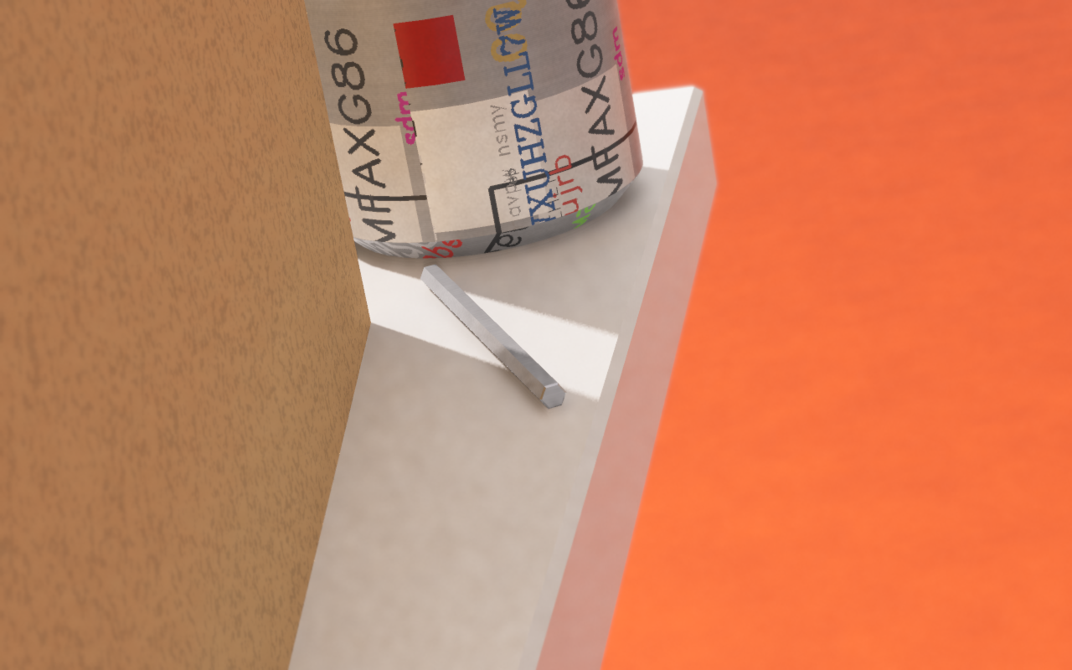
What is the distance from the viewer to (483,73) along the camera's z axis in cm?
52.8

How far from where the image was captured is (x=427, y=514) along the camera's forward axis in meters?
0.421

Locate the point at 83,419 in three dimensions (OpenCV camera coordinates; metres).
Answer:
(-0.052, 0.010, 0.282)

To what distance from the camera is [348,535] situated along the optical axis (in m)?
0.419

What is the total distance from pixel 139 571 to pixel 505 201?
251mm

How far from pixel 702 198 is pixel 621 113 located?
0.075m

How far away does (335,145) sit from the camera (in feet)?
1.796

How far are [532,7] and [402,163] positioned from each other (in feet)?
0.146

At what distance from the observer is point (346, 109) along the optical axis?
1.770ft

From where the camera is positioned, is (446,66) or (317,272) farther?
(446,66)

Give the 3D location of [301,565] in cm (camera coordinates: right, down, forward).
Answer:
(-3.8, 3.8, 40.0)

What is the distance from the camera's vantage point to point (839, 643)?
5.406 ft

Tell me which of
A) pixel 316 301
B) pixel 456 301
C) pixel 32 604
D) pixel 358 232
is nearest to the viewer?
pixel 32 604

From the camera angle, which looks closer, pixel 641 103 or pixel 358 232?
pixel 358 232

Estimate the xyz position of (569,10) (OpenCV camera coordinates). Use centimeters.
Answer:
(0.7, -7.0, 53.4)

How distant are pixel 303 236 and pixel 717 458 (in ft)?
5.015

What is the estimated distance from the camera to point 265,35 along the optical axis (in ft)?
1.450

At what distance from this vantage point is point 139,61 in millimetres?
338

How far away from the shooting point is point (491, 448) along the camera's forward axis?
1.456ft

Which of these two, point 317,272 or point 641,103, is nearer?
point 317,272

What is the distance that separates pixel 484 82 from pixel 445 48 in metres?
0.011

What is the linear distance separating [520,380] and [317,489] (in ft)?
0.196

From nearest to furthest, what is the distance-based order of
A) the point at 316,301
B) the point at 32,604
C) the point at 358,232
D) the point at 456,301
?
the point at 32,604
the point at 316,301
the point at 456,301
the point at 358,232
